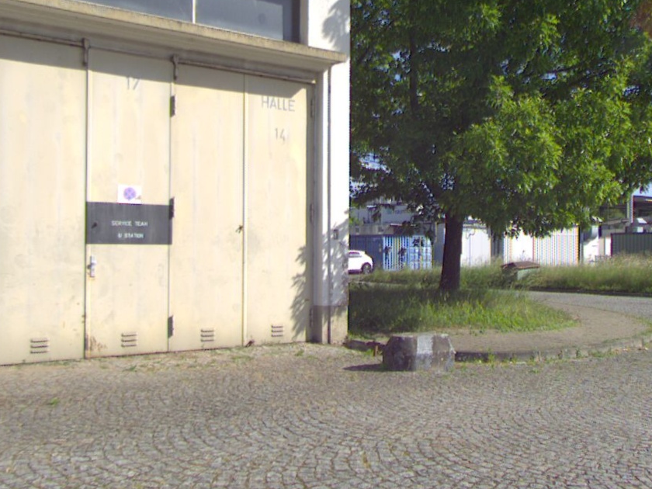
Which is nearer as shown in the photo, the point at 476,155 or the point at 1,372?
the point at 1,372

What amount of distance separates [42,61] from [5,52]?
0.40 m

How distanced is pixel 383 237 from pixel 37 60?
4530 centimetres

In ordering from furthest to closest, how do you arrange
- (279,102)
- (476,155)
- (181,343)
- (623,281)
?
1. (623,281)
2. (476,155)
3. (279,102)
4. (181,343)

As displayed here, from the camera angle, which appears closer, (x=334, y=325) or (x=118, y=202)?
(x=118, y=202)

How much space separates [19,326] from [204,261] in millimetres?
2412

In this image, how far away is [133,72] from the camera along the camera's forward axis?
9295 millimetres

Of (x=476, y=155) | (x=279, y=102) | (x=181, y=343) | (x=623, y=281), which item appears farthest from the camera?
(x=623, y=281)

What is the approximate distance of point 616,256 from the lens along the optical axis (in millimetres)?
35870

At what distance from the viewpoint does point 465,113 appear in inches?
518

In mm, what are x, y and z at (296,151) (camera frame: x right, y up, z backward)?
(-413, 1245, -10719)

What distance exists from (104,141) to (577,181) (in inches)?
281

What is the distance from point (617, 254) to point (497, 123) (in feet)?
88.0

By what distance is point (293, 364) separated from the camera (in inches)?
352

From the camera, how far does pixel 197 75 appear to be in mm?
9782

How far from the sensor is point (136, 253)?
9.32m

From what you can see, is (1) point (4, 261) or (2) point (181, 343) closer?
(1) point (4, 261)

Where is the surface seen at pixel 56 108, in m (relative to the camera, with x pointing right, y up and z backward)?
(-3.08, 1.49, -8.69)

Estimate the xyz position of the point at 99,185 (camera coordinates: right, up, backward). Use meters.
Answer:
(-2.68, 0.66, -9.03)

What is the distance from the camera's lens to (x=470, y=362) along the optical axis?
10058 millimetres

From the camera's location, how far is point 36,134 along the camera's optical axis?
855 cm

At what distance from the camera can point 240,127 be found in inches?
401

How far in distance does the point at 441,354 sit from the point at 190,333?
3.16 meters
